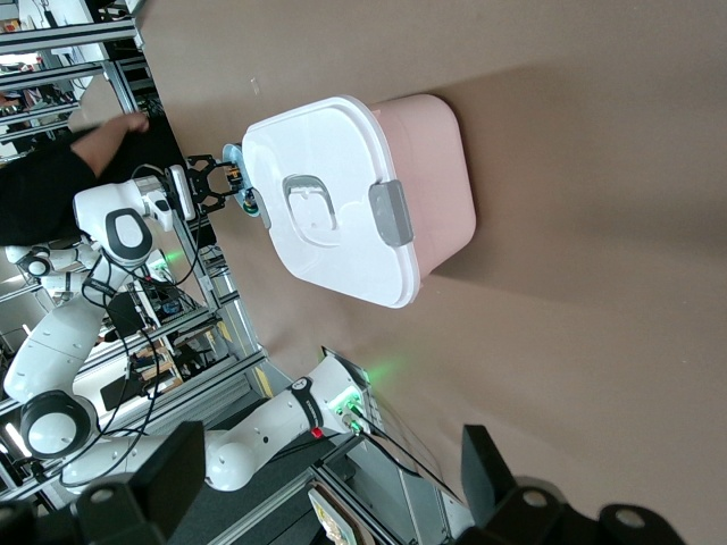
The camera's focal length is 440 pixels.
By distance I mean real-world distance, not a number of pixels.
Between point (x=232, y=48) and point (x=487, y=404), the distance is 820 millimeters.
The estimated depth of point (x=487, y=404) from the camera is 703 millimeters.
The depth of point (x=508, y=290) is 562 millimeters.
